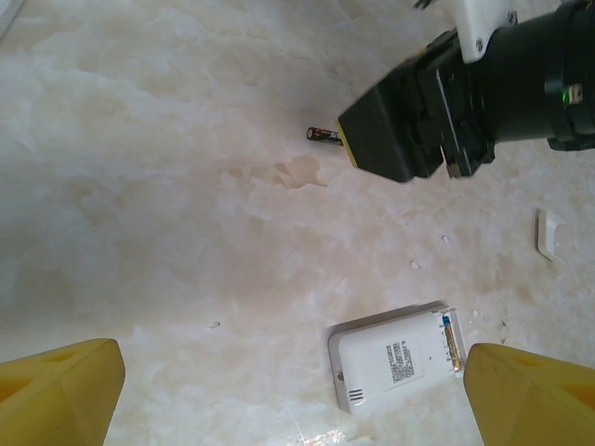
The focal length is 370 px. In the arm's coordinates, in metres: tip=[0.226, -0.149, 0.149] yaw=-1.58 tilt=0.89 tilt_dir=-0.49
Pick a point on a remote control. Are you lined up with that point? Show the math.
Remote control: at (394, 355)
Spot straight below the gripper: (174, 348)
Gap right in the picture ≈ 0.149 m
Gap up in the picture ≈ -0.005 m
Picture right, in the arm's axes = (cos(yaw), sin(yaw)) = (cos(-1.58), sin(-1.58)) = (-0.009, -1.000)
Picture up, in the arm's axes = (-sin(yaw), cos(yaw)) = (1.000, -0.009)
Move = gap right × picture right + gap up × picture up = 0.149 × (-0.009, -1.000) + (-0.005) × (1.000, -0.009) = (-0.006, -0.149) m
Target = tip + move = (0.226, -0.149) + (-0.006, -0.149) = (0.220, -0.298) m
Distance to move = √((-0.006)² + (-0.149)²) = 0.149 m
Lined up (within 0.02 m)? 0.149 ≥ 0.02, so no
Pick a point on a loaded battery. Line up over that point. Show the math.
Loaded battery: at (453, 339)
Spot straight below the gripper: (174, 348)
Gap right in the picture ≈ 0.215 m
Gap up in the picture ≈ 0.007 m
Picture right, in the arm's axes = (cos(yaw), sin(yaw)) = (cos(-1.58), sin(-1.58)) = (-0.009, -1.000)
Picture up, in the arm's axes = (-sin(yaw), cos(yaw)) = (1.000, -0.009)
Move = gap right × picture right + gap up × picture up = 0.215 × (-0.009, -1.000) + 0.007 × (1.000, -0.009) = (0.005, -0.215) m
Target = tip + move = (0.226, -0.149) + (0.005, -0.215) = (0.231, -0.364) m
Distance to move = √(0.005² + (-0.215)²) = 0.215 m
Already lined up (within 0.02 m)? 0.215 ≥ 0.02, so no
